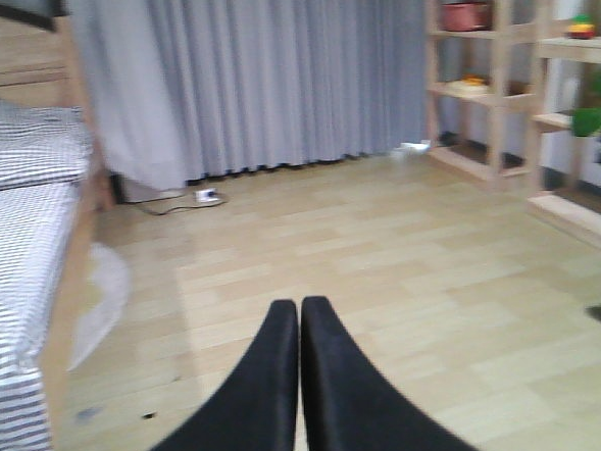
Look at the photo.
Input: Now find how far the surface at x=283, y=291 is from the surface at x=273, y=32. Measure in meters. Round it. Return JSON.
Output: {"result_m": 1.7}
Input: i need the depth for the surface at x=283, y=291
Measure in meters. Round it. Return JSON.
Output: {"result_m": 1.9}
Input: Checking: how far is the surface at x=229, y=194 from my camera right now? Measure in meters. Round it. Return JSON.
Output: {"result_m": 2.7}
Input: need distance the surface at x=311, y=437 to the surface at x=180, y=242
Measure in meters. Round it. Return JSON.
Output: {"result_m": 2.1}
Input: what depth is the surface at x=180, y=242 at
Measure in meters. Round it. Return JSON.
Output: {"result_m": 2.2}
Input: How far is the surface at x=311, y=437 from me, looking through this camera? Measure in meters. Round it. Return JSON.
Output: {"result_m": 0.1}
